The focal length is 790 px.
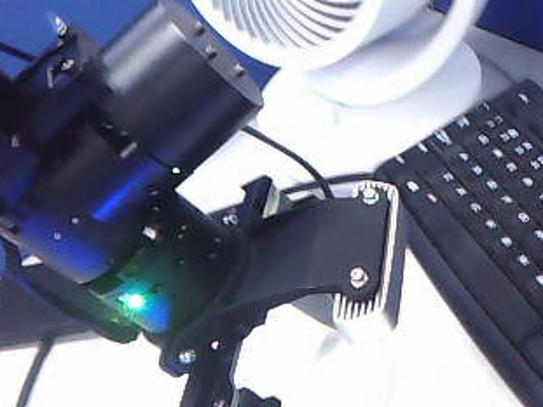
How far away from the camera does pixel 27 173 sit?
1.037 feet

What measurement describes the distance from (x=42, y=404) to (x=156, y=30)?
12.94 inches

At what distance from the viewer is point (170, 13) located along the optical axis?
0.320m

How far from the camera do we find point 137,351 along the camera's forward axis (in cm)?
55.9

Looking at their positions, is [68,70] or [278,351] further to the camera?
[278,351]

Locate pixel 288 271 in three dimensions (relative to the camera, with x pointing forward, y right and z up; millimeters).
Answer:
(347, 8, -29)

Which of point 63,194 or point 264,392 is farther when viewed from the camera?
point 264,392

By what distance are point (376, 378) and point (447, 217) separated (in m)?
0.117

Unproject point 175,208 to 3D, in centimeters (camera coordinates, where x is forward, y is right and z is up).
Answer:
(35.2, -4.1, -0.2)

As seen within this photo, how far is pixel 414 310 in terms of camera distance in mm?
507

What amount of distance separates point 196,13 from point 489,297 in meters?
0.372

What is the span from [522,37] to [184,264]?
1.476 feet

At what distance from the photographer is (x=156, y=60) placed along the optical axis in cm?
30.8

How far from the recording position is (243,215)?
398 mm

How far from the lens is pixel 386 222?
0.344m

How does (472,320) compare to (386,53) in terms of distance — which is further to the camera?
(386,53)

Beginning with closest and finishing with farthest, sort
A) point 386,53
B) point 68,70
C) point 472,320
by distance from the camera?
point 68,70
point 472,320
point 386,53

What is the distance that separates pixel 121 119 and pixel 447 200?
282 mm

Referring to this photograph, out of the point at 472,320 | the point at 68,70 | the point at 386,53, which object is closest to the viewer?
the point at 68,70

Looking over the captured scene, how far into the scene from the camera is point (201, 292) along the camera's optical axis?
14.05 inches

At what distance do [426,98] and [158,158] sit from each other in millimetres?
386

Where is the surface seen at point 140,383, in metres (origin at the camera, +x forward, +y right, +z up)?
(0.539, -0.083, -0.116)

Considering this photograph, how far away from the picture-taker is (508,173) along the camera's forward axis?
52.2cm
